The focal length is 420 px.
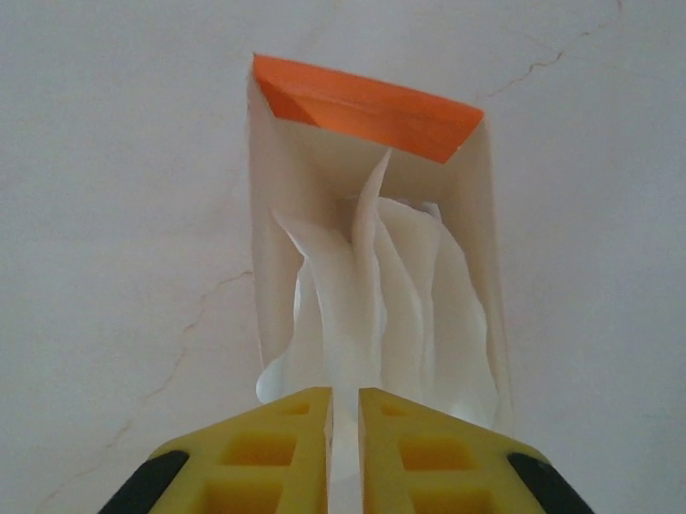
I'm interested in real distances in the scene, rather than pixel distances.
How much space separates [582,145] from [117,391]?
27.5cm

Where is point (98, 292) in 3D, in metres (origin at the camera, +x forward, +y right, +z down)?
(0.212, -0.123, 0.018)

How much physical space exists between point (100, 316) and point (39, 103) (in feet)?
0.386

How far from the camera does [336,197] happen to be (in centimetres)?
21.0

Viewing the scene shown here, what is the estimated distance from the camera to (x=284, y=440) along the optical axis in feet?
0.230

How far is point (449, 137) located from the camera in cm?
9.1

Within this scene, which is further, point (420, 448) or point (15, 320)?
point (15, 320)

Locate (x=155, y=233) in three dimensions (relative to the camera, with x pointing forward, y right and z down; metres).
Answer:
(0.215, -0.095, -0.012)

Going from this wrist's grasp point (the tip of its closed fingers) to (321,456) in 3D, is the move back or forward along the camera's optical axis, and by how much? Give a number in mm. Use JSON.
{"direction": "back", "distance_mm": 31}

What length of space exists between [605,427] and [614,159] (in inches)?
5.62

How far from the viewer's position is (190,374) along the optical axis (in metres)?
0.209

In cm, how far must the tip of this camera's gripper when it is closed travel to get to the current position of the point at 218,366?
13.4

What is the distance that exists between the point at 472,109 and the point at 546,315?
167 millimetres

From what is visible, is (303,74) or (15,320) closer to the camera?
(303,74)

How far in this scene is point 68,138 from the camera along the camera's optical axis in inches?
8.60

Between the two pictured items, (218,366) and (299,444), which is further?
(218,366)

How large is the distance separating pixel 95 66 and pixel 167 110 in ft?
0.150

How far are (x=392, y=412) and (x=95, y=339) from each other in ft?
0.613

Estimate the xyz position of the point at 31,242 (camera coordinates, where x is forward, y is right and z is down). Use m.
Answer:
(0.213, -0.158, -0.007)

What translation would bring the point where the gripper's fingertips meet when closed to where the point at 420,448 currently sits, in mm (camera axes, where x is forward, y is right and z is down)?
(-23, 12, -1)

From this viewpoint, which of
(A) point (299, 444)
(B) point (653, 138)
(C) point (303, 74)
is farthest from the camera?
(B) point (653, 138)

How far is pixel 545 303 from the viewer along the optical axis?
0.718ft

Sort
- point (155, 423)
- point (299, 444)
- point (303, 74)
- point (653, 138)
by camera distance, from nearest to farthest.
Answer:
point (299, 444)
point (303, 74)
point (155, 423)
point (653, 138)

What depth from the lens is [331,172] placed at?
168mm

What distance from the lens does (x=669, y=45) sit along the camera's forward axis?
0.236 metres

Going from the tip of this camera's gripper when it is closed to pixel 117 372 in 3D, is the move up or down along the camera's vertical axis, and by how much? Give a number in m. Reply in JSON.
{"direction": "down", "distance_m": 0.024}

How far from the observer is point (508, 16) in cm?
23.4
